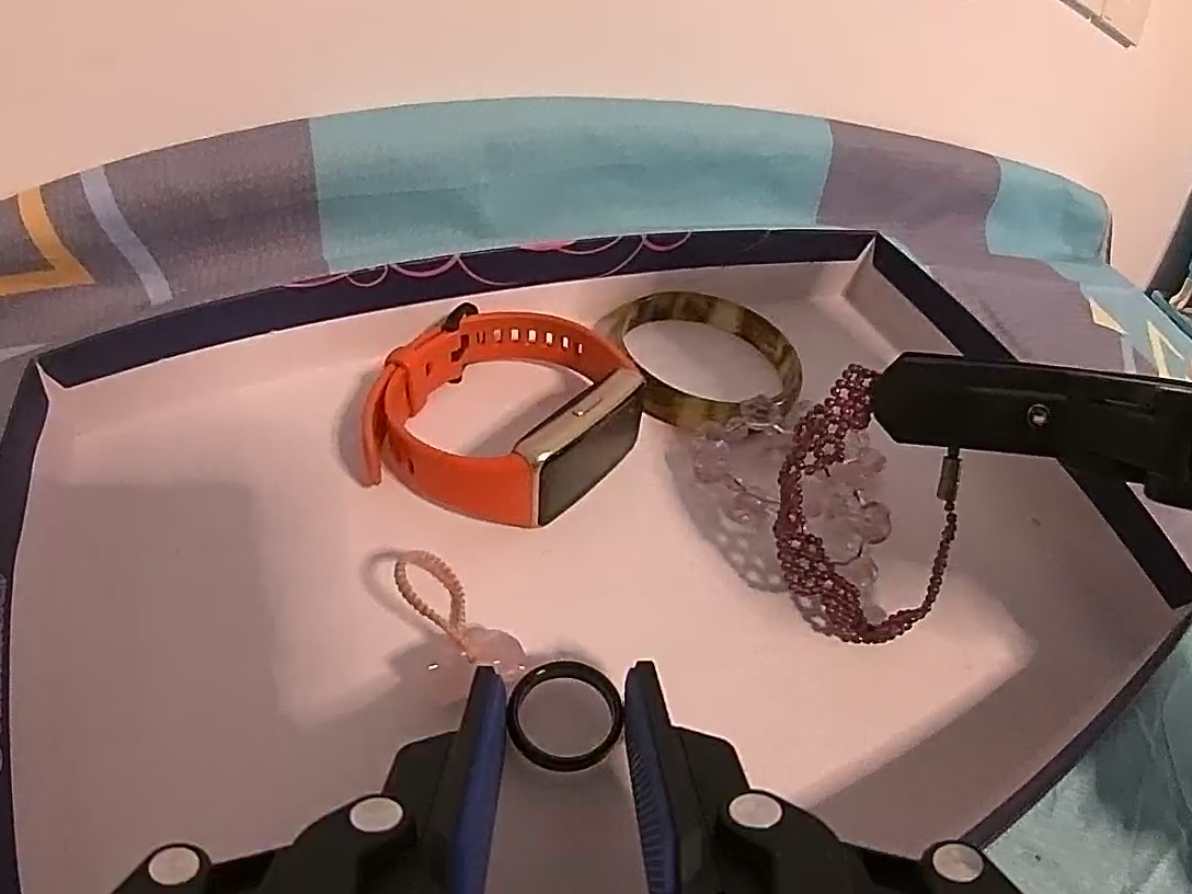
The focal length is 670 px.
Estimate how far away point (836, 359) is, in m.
0.219
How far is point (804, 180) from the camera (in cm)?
30.2
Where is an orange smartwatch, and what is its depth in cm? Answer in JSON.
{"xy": [527, 486], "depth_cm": 14.7}
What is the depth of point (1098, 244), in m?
0.411
